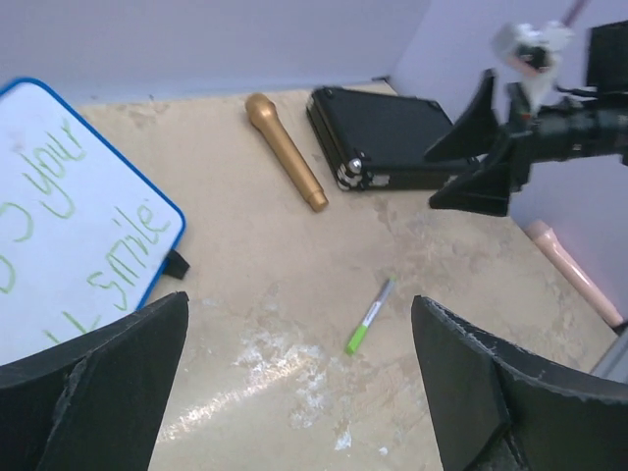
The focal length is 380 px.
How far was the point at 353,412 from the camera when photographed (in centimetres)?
43.0

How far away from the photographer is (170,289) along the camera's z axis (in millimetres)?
435

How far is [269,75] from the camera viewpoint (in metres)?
0.74

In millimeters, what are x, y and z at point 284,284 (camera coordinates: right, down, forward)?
(-47, 58, 494)

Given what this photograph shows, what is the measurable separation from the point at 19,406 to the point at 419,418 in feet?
1.52

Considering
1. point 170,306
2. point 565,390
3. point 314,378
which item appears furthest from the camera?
point 314,378

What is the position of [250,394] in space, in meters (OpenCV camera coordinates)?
(-0.074, 0.165, 0.402)

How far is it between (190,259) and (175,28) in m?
0.36

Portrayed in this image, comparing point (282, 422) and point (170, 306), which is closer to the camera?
point (170, 306)

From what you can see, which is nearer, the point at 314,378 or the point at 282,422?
the point at 282,422

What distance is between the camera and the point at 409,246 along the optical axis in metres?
0.62

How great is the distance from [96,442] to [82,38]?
0.59m

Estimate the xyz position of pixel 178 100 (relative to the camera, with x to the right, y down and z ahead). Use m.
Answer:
(-0.234, -0.227, 0.624)

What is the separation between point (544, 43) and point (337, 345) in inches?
14.70

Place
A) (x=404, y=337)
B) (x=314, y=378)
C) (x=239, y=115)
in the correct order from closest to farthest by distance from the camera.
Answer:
(x=314, y=378)
(x=404, y=337)
(x=239, y=115)

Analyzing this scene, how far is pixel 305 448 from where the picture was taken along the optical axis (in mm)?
391

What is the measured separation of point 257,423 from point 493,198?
0.34 m

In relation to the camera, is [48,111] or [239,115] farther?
[239,115]

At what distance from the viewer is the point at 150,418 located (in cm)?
11.6

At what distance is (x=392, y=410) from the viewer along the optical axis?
44.8 centimetres

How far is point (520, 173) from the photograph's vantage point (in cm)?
37.9

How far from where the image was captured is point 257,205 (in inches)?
21.82

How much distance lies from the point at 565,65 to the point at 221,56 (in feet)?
1.97
